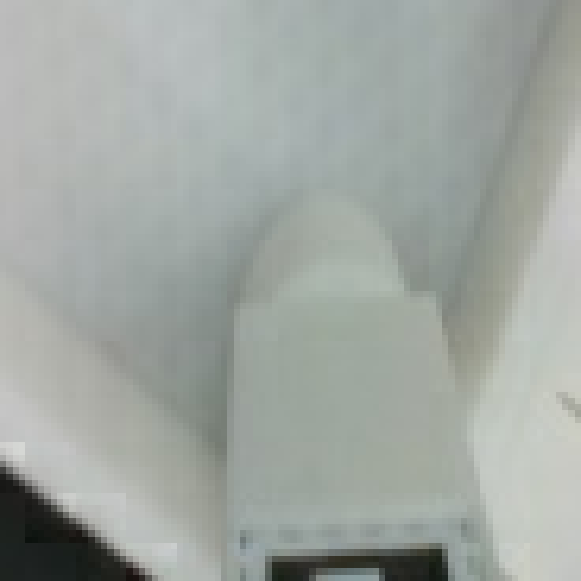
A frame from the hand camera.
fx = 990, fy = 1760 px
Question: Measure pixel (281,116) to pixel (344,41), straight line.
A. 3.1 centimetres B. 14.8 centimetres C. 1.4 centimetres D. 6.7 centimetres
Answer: C

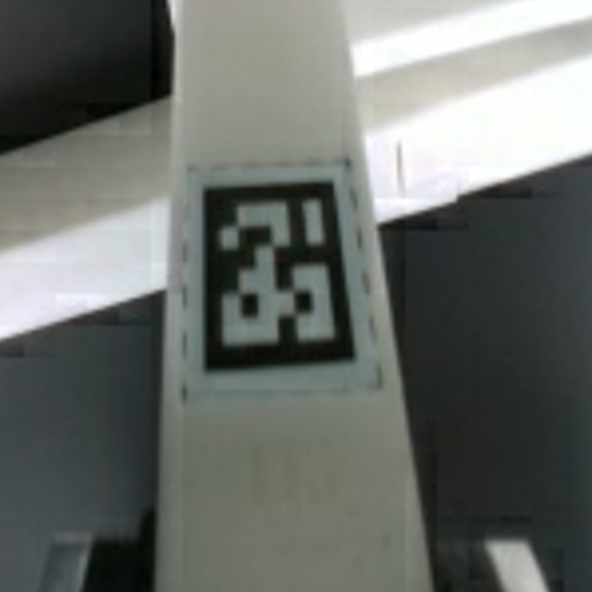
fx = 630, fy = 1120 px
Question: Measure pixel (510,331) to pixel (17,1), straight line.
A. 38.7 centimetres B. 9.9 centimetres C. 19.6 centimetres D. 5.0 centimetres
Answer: C

